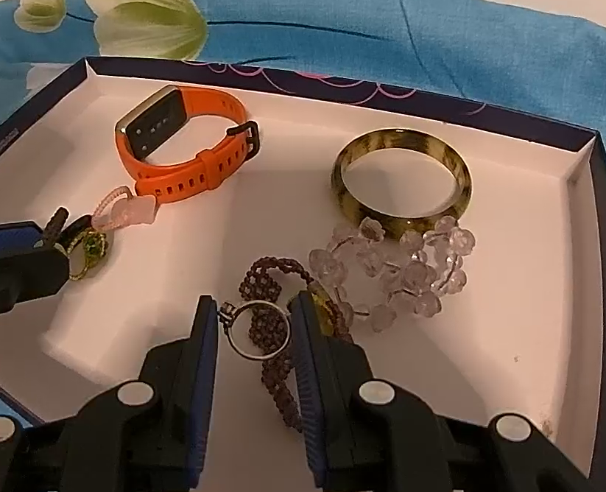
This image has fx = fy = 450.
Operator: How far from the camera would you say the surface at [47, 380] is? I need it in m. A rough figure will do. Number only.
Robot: 0.14
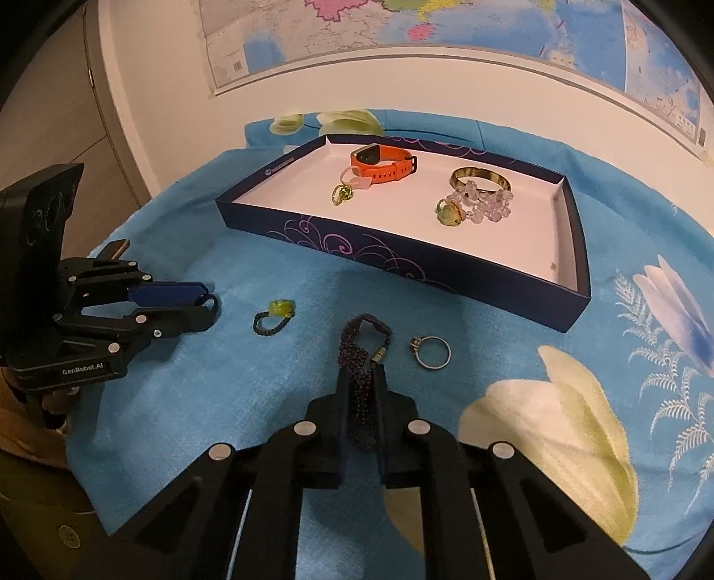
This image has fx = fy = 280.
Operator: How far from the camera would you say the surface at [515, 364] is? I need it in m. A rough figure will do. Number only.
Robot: 0.12
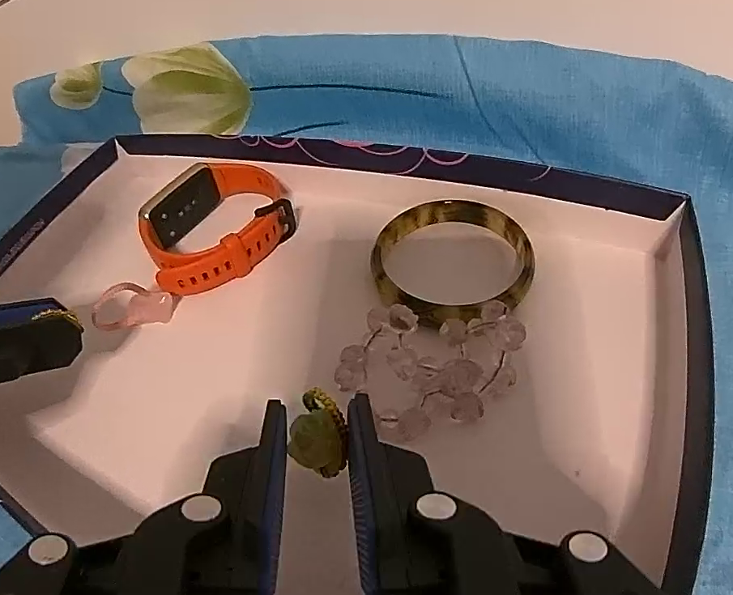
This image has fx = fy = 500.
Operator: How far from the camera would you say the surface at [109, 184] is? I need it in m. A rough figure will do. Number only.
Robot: 0.26
